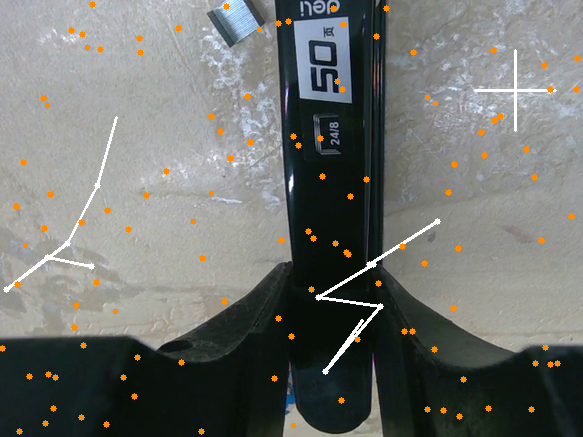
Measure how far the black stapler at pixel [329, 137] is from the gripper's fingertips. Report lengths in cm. roughly 6.6 cm
